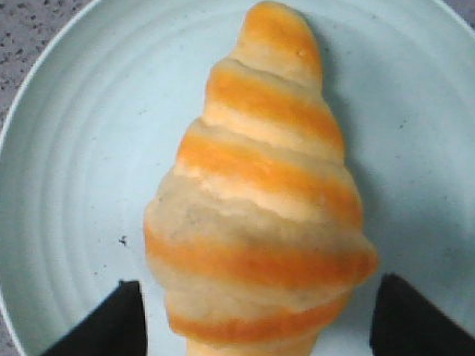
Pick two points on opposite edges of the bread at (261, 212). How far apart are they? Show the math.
Physical size ≈ 7.4 cm
Opposite edges: (146, 246), (355, 186)
Size in pixels = √((355 - 146)² + (246 - 186)²) = 217 px
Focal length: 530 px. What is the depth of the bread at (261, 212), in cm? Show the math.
Depth = focal length × physical size / size in pixels = 530 × 7.4 / 217 = 18.1 cm
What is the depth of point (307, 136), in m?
0.181
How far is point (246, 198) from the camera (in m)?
0.172
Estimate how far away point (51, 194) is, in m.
0.206
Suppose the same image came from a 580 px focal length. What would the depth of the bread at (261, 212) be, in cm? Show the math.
Depth = focal length × physical size / size in pixels = 580 × 7.4 / 217 = 19.8 cm
